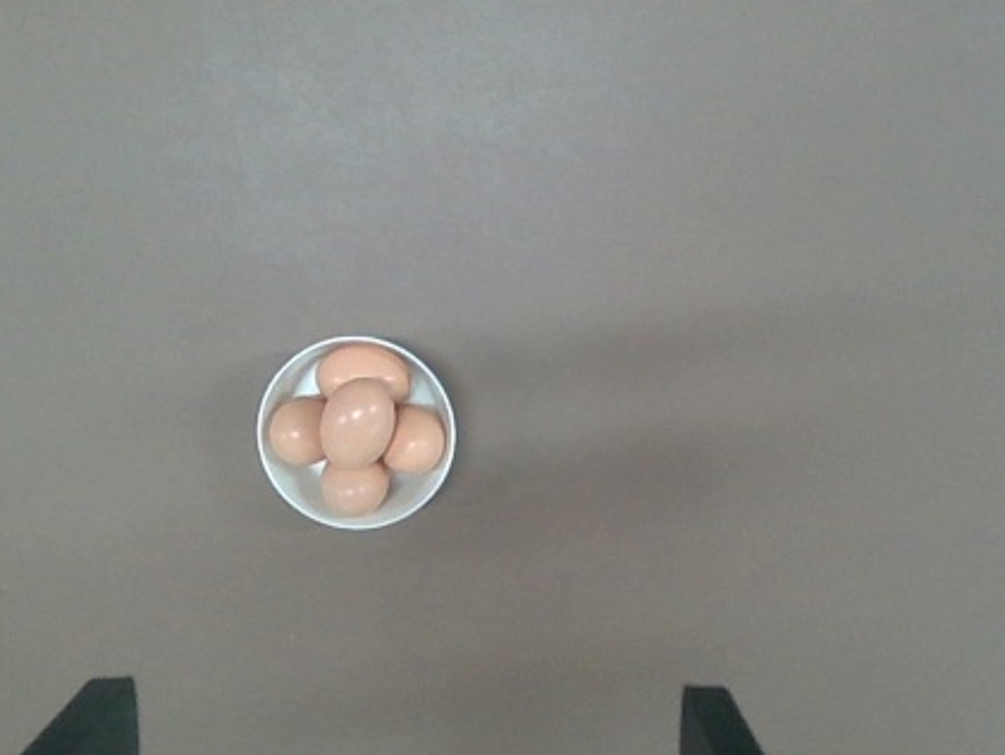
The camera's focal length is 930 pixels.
Is the gripper opening of 0.02 m wide enough to fit around the egg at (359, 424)? Return a boolean.
false
The bowl at (411, 490) needs to end up where the egg at (359, 424) is; how far left/right, up/down and forward/back should it go by the camera's axes? Give it in metres.
left 0.029 m, then up 0.043 m, then back 0.029 m
